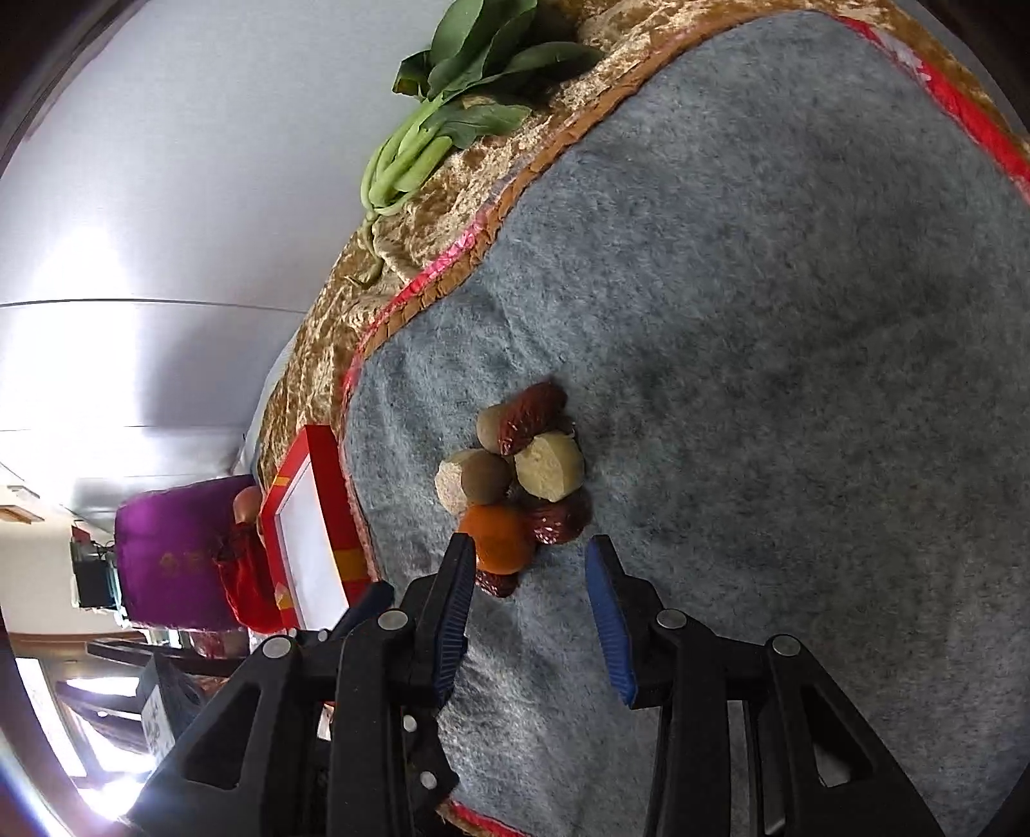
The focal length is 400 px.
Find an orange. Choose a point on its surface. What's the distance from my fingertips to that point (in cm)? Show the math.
Where the fingertips would meet: pixel (528, 553), depth ≈ 12.9 cm
Orange: pixel (499, 530), depth ≈ 16.5 cm
Ahead = object depth − fingertip depth = 16.5 − 12.9 = 3.6 cm
Right of the fingertips ≈ -1.2 cm
Down from the fingertips ≈ 0.0 cm
Straight-line distance = √(ahead² + right² + down²) = √(3.6² + (-1.2)² + 0.0²) = 3.8 cm
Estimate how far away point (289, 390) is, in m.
0.388
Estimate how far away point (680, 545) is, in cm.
12.3
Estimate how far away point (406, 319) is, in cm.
21.2
